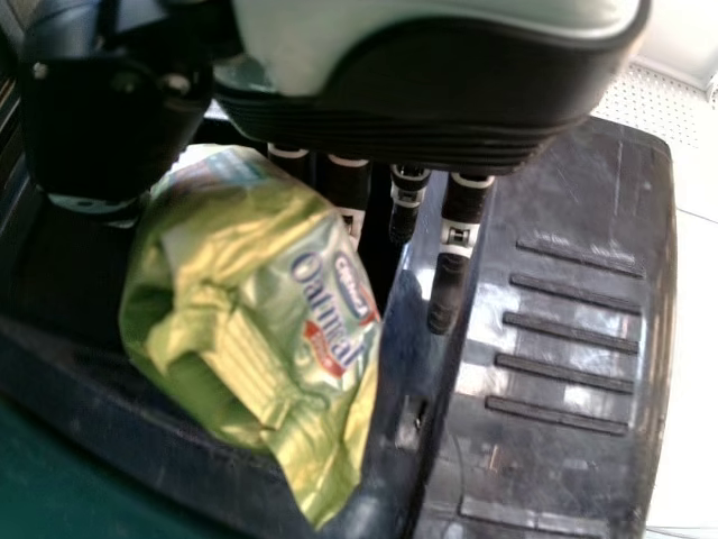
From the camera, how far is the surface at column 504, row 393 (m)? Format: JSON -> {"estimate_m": 0.152}
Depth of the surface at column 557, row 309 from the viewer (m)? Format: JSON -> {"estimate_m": 0.161}
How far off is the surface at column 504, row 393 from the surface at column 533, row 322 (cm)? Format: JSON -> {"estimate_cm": 3.0}
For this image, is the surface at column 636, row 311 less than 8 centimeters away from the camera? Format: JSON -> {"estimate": false}
